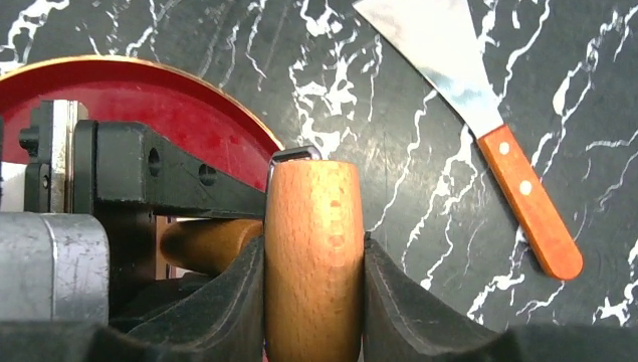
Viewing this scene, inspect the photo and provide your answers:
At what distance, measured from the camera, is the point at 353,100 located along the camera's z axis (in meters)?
0.311

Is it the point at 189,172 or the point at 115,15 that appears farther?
the point at 115,15

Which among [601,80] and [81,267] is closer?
[81,267]

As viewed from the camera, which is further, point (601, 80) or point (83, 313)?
point (601, 80)

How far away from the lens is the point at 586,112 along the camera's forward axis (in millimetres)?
313

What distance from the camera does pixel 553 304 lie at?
0.309 m

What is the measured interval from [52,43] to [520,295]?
378mm

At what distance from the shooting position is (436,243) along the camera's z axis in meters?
0.309

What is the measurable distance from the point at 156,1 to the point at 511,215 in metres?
0.295

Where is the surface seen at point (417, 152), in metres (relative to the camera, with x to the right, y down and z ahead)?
(0.070, -0.020, 0.310)

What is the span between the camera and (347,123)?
31.0 centimetres

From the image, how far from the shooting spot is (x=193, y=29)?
1.017 ft

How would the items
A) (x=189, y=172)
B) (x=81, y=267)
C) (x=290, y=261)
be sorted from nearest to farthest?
1. (x=81, y=267)
2. (x=290, y=261)
3. (x=189, y=172)

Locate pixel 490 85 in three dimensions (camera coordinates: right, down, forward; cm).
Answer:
(12.3, -6.8, 31.2)

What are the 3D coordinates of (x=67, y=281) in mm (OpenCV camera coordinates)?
(-39, 15, 66)

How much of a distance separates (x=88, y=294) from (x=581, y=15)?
1.189ft

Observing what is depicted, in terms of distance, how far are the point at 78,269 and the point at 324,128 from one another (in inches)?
9.87

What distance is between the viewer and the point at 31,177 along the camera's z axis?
110 millimetres

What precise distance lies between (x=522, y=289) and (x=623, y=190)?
103 millimetres

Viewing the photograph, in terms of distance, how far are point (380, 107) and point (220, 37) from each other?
0.123m

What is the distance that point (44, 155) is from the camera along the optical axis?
0.376 ft

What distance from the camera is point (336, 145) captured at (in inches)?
12.19

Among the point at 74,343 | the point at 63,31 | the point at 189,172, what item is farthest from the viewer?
the point at 63,31
